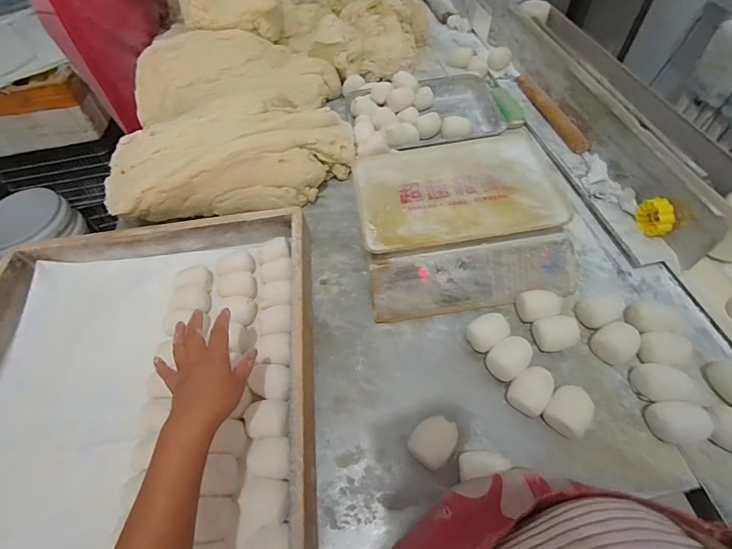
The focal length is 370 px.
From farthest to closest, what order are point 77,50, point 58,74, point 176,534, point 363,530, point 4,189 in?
point 4,189 → point 58,74 → point 77,50 → point 363,530 → point 176,534

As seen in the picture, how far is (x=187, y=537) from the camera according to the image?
1.123ft

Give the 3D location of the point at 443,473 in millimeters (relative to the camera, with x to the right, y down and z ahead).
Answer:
(100, 256, 479)

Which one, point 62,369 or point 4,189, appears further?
point 4,189

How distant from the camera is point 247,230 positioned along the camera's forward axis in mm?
703

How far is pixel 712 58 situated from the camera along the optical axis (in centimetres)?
129.8

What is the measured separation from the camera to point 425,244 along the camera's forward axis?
1.904ft

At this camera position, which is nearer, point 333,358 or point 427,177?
point 333,358

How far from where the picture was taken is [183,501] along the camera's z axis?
345 millimetres

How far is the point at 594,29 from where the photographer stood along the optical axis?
166.0 cm

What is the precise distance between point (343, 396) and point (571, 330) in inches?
13.91

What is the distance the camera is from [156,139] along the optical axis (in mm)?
723

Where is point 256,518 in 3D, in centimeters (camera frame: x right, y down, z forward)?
(-13.2, 29.3, 44.9)

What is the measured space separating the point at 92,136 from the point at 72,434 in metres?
1.38

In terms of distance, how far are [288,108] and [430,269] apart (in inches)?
18.85

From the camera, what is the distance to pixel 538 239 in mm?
598

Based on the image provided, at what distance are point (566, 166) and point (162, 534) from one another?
0.90 m

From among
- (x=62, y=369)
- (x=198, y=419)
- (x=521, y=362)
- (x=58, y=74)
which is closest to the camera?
(x=198, y=419)

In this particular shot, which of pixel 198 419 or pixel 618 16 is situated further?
pixel 618 16

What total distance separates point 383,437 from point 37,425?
505 mm

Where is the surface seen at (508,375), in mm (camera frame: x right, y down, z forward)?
(204, 145, 535)

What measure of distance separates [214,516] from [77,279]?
0.52 metres

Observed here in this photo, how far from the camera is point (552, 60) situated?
0.92 metres
